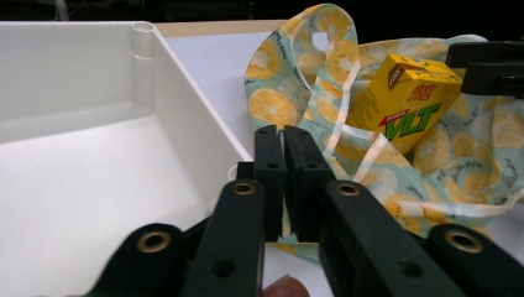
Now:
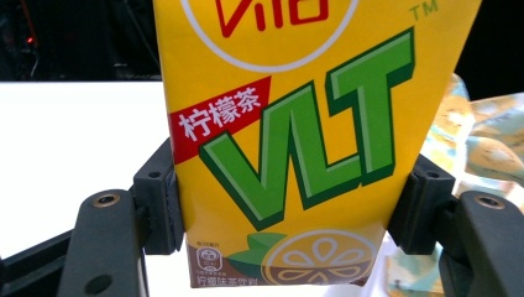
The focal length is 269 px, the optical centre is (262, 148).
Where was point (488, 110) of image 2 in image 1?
[377, 54]
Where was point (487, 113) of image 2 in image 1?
[376, 56]
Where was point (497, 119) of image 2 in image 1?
[383, 63]
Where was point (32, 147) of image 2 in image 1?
out of view
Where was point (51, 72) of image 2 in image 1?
out of view
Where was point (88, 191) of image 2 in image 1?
out of view
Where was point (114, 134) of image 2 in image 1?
out of view
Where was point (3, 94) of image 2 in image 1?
out of view
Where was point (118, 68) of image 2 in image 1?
out of view
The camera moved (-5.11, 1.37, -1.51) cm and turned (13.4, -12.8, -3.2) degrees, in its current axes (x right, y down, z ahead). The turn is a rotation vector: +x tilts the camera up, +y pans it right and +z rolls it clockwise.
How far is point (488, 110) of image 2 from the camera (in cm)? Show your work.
Match in image 1: (377, 54)
Lens distortion: small
With the camera's turn undone = (377, 54) rotated by (-13.4, 12.8, 3.2) degrees = (452, 122)
Shift in x = 452 - 488 = -36 px
Pixels from centre = 452 - 262 = 190 px
Depth = (focal length × move right - pixels from centre × move ahead) / shift = (269 × (-5.11) - 190 × (-1.51)) / (-36) = (-1374.59 - (-286.9)) / (-36) = -1087.69 / (-36) = 30.2 cm
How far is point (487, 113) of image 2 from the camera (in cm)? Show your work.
Match in image 1: (376, 56)
Lens distortion: small
With the camera's turn undone = (376, 56) rotated by (-13.4, 12.8, 3.2) degrees = (451, 124)
Shift in x = 451 - 487 = -36 px
Pixels from centre = 451 - 262 = 189 px
Depth = (focal length × move right - pixels from centre × move ahead) / shift = (269 × (-5.11) - 189 × (-1.51)) / (-36) = (-1374.59 - (-285.39)) / (-36) = -1089.2 / (-36) = 30.3 cm
